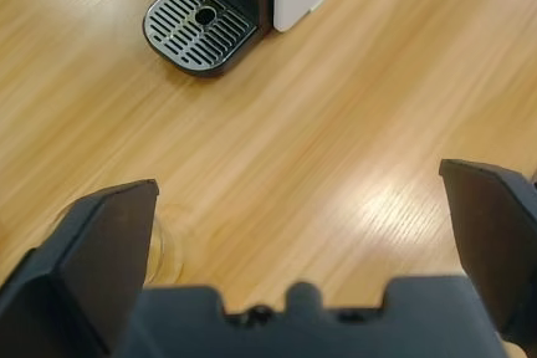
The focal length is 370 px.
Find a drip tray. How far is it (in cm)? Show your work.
Position in the image: (190, 27)
Endpoints: (156, 1), (231, 56)
Size in pixels = sqrt((231 - 156)^2 + (56 - 1)^2) = 93 px
Actual size ≈ 8.3 cm
Depth = focal length * actual size / size in pixels = 370 * 8.3 / 93 = 33.0 cm
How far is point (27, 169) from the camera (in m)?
0.310
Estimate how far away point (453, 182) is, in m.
0.115
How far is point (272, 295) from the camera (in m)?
0.307
